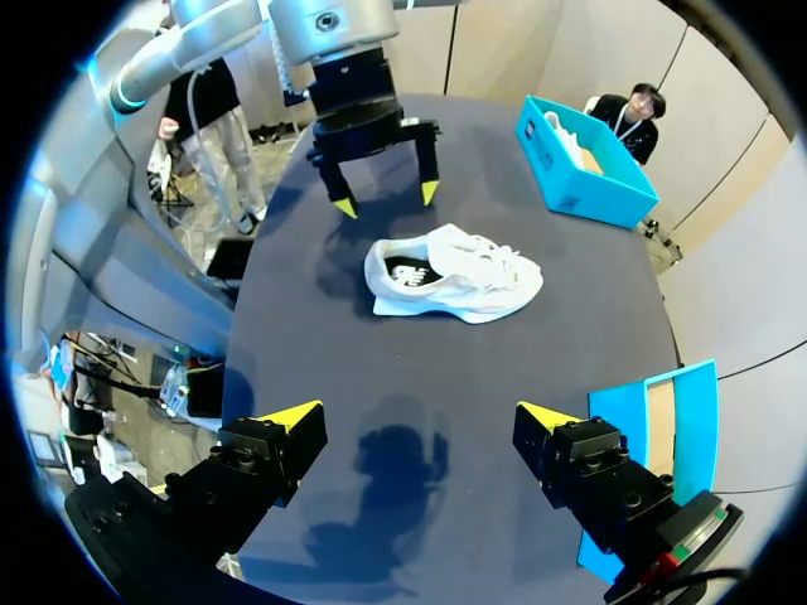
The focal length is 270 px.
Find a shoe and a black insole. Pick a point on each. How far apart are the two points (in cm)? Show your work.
Shoe: pixel (447, 270), depth: about 35.6 cm
Black insole: pixel (410, 271), depth: about 40.5 cm
Offset in the image plane: about 5.2 cm
Depth offset = 40.5 - 35.6 = 4.9 cm
Total distance = sqrt(offset in the image plane^2 + depth offset^2) = sqrt(5.2^2 + 4.9^2) = 7.1 cm
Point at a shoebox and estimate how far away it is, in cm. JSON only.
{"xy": [609, 189], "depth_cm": 43.7}
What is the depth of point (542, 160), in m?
0.529
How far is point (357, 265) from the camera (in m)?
0.455
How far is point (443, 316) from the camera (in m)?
0.429
